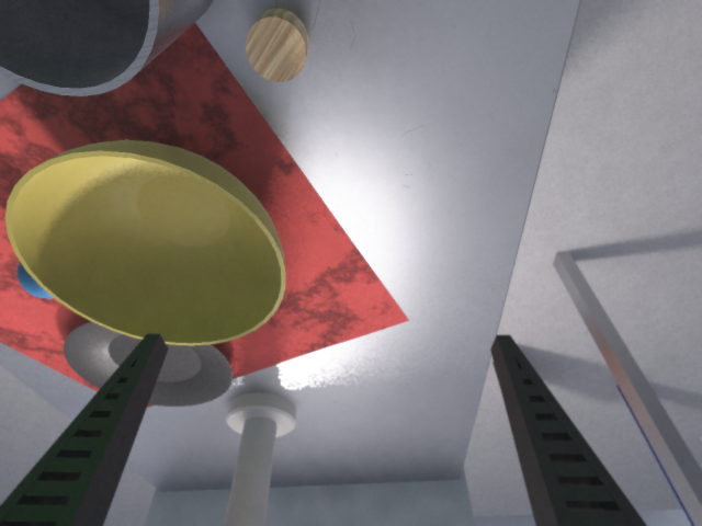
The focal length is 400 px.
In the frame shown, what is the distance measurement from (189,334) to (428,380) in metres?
0.292

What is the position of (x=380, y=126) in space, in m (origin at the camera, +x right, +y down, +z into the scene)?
(0.019, -0.091, 0.266)

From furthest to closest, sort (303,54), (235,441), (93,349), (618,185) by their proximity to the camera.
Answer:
(618,185)
(235,441)
(93,349)
(303,54)

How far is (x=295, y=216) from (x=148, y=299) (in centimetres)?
14.0

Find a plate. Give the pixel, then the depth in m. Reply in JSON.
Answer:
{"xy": [177, 377], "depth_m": 0.471}

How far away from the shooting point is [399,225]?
0.323 metres

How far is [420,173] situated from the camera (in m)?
0.291

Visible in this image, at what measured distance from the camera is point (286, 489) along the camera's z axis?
739mm

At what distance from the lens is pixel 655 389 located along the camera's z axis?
230.9 centimetres

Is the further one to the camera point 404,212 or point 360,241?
point 360,241

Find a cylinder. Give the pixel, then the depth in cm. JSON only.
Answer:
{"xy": [278, 45], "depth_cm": 21.4}

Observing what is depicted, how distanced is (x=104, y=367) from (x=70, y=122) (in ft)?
0.963

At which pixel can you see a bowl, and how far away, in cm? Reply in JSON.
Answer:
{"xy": [148, 242], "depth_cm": 32.5}

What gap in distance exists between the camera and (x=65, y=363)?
1.496ft

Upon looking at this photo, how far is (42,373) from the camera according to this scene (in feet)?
1.545

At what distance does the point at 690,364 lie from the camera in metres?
2.130

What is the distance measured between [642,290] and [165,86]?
2.037 meters

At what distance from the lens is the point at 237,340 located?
428 mm

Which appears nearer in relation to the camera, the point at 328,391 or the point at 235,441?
the point at 328,391

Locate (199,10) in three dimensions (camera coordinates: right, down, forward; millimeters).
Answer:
(-73, -121, 192)
